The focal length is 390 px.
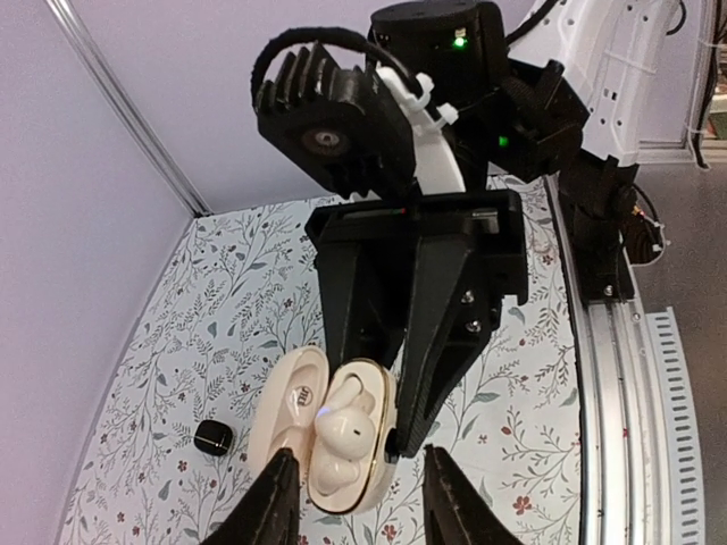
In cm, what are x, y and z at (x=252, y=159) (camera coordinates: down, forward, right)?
(-21.4, 72.9, -21.3)

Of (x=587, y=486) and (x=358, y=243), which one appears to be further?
(x=587, y=486)

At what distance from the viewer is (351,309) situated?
0.149 metres

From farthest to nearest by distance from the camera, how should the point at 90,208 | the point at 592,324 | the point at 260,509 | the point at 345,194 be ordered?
the point at 90,208 > the point at 592,324 > the point at 345,194 > the point at 260,509

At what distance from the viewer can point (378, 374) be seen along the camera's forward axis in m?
0.124

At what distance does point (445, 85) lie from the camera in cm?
17.9

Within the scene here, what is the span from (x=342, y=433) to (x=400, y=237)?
79 millimetres

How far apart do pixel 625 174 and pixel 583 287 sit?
146 millimetres

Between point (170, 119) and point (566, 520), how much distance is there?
879 mm

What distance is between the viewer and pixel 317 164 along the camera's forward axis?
0.123 metres

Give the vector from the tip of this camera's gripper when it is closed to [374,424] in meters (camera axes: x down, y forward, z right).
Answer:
(-0.004, 0.019, 0.004)

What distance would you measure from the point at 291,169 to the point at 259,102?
26.00 inches

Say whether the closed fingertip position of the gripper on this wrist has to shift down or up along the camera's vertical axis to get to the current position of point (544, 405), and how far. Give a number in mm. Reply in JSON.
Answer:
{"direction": "down", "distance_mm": 91}

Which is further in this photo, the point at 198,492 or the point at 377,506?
the point at 198,492

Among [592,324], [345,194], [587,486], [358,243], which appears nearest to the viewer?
[345,194]

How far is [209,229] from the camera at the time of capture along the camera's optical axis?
2.478 ft

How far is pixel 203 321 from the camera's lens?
587 millimetres

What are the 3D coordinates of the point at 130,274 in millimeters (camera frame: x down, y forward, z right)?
(13, 666, -448)

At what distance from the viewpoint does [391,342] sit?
18.0 cm

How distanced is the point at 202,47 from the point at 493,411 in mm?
683

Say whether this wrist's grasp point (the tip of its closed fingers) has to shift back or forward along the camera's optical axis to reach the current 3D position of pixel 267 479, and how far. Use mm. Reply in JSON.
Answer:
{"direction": "back", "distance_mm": 19}

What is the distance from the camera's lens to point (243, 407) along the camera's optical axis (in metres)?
0.467

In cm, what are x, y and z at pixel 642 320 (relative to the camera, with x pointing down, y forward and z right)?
(6.1, 36.4, 32.5)

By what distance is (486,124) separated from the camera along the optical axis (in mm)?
222

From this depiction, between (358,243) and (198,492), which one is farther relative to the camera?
(198,492)

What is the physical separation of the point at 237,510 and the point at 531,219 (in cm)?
53.4

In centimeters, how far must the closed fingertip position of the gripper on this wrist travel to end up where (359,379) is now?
3.5
